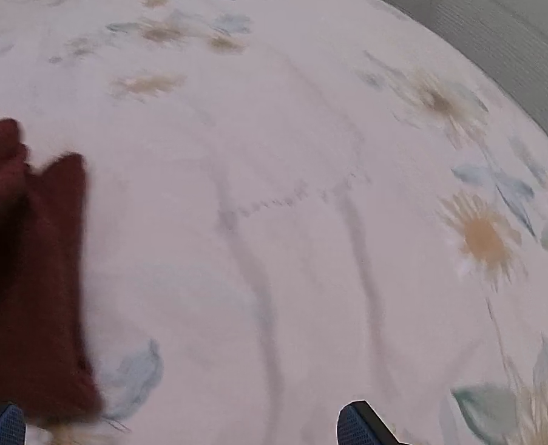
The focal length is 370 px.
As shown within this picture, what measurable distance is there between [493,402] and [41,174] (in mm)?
368

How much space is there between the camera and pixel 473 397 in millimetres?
200

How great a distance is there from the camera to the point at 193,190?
284 millimetres

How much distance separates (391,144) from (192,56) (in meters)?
0.254

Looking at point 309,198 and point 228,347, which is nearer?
point 228,347

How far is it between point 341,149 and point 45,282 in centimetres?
25.7

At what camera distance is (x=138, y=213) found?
0.268m

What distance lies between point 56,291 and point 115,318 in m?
0.042

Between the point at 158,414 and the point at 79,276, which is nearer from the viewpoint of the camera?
the point at 158,414

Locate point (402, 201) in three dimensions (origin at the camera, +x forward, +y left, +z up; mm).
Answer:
(295, -105, 20)

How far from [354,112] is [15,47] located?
23.12 inches

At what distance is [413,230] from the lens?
27.9cm

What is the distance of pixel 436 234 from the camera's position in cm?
27.9

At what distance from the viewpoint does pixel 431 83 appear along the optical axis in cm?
43.6

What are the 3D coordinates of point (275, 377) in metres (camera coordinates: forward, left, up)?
(0.203, -0.003, -0.087)

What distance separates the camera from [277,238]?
26.2 cm

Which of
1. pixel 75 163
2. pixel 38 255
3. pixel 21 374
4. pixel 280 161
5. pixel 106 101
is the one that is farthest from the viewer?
pixel 106 101

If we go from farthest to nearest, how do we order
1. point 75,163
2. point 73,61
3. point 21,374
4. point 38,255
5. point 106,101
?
point 73,61 > point 106,101 > point 75,163 > point 38,255 > point 21,374

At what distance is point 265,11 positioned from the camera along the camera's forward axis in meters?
0.544

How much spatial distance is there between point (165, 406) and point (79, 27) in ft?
2.074

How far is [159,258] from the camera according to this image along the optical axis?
0.803 ft

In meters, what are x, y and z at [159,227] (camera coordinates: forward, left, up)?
(0.261, 0.082, -0.003)

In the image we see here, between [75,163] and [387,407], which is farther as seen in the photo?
[75,163]
